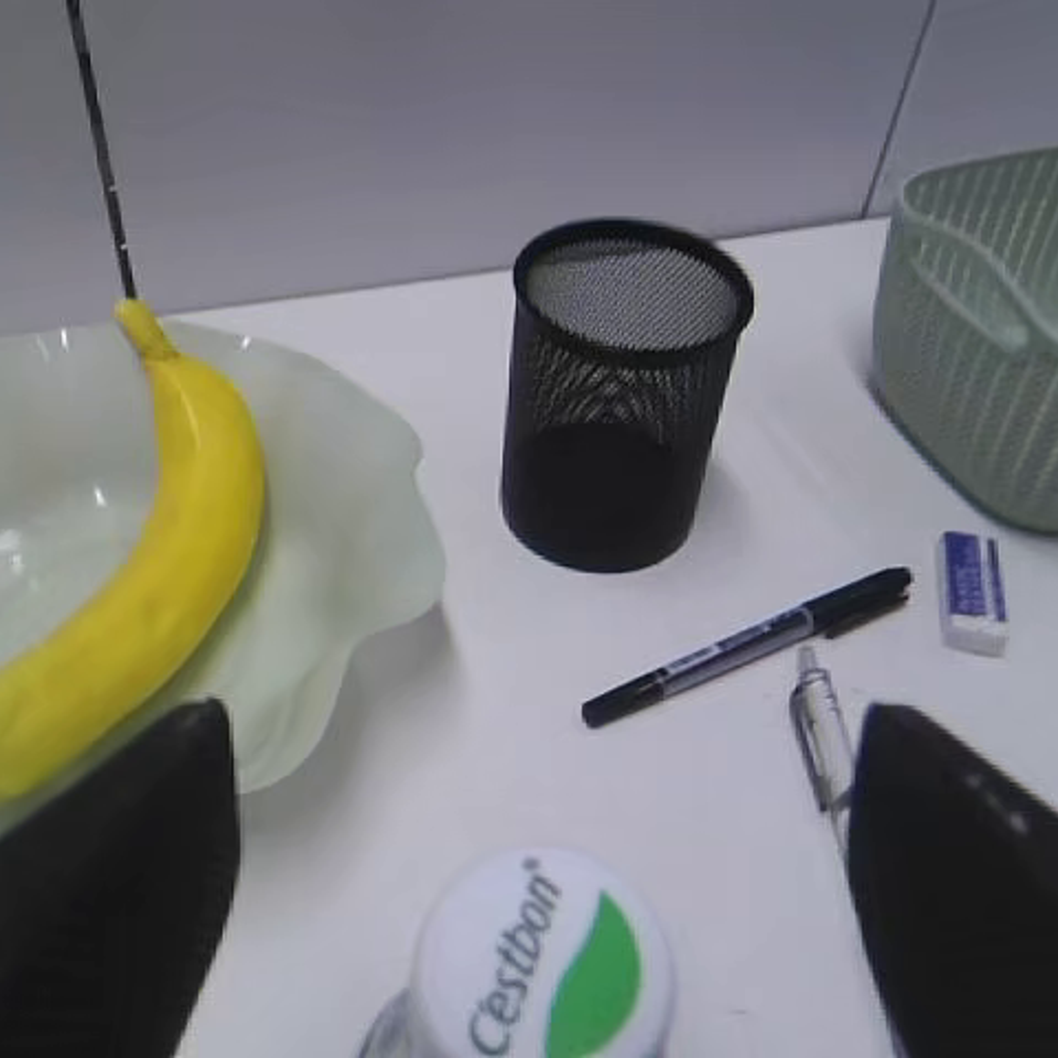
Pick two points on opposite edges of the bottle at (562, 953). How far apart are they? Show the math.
True span ≈ 3.0 cm
Edge pixels: (417, 953), (668, 953)
Apparent span = 668 - 417 = 251 px
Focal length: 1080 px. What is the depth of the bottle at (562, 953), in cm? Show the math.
Distance from the camera = focal length * true span / apparent span = 1080 * 3.0 / 251 = 12.9 cm
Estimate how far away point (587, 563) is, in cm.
40.4
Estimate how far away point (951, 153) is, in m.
0.61
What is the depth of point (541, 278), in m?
0.38
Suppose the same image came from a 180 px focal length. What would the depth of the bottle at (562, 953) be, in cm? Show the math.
Distance from the camera = focal length * true span / apparent span = 180 * 3.0 / 251 = 2.2 cm
